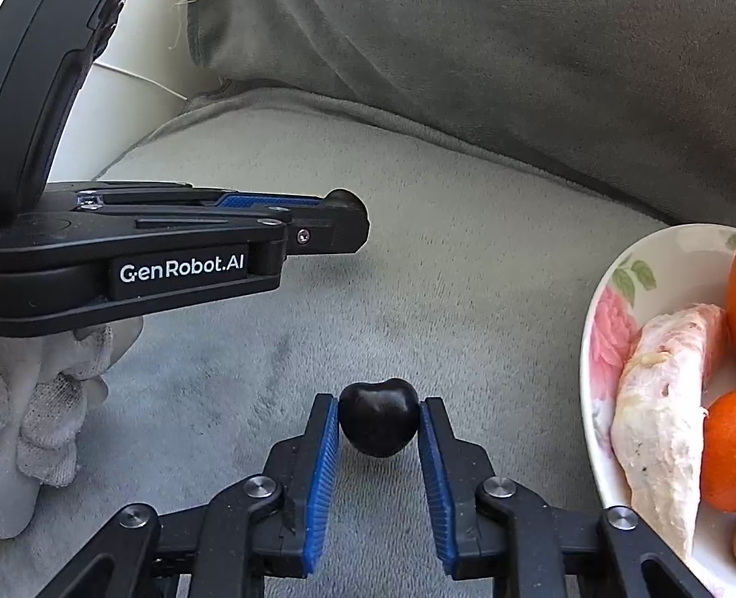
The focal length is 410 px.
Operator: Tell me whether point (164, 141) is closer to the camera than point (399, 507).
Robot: no
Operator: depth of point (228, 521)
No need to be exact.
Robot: Somewhere near 66mm.
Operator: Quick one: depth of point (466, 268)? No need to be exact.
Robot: 185mm from the camera.
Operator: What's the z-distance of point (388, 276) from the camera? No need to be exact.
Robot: 190mm from the camera.
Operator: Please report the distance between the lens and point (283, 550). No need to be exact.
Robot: Approximately 65mm.
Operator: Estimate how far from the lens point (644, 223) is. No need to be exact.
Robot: It's 187mm away.
